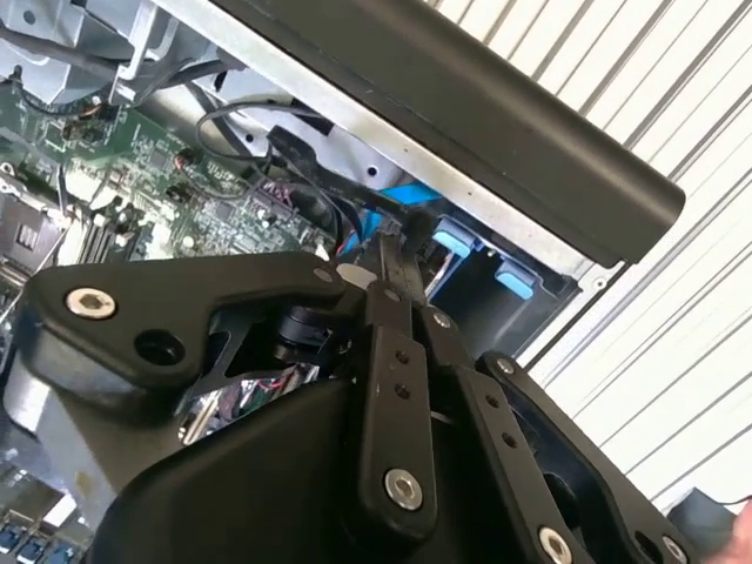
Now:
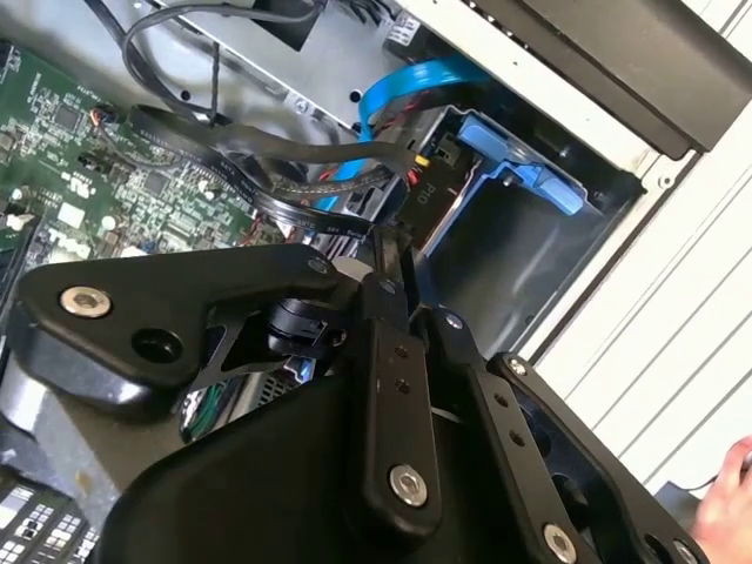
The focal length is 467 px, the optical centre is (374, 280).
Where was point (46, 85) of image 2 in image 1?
[144, 133]
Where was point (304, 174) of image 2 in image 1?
[342, 213]
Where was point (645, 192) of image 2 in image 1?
[581, 290]
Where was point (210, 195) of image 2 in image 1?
[266, 223]
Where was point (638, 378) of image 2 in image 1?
[652, 401]
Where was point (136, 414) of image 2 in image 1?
on the gripper
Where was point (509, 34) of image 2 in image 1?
[464, 172]
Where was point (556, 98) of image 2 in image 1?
[503, 219]
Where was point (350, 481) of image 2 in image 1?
on the gripper
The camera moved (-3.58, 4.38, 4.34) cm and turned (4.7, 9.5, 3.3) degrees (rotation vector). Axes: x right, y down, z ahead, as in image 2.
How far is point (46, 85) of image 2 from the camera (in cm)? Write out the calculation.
Match in image 1: (144, 133)
Lens distortion: small
With the camera's turn undone = (144, 133) rotated by (-4.7, -9.5, -3.3) degrees = (37, 178)
Disparity in y = 178 - 85 = 93 px
Pixels from centre = 178 - 280 = -102 px
Depth = (focal length × move down - pixels from centre × move ahead) / disparity = (467 × 4.38 - (-102) × 4.34) / 93 = (2045.46 - (-442.68)) / 93 = 2488.14 / 93 = 26.8 cm
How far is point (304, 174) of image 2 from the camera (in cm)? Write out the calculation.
Match in image 1: (342, 213)
Lens distortion: small
With the camera's turn undone = (342, 213) rotated by (-4.7, -9.5, -3.3) degrees = (260, 255)
Disparity in y = 255 - 174 = 81 px
Pixels from centre = 255 - 280 = -25 px
Depth = (focal length × move down - pixels from centre × move ahead) / disparity = (467 × 4.38 - (-25) × 4.34) / 81 = (2045.46 - (-108.5)) / 81 = 2153.96 / 81 = 26.6 cm
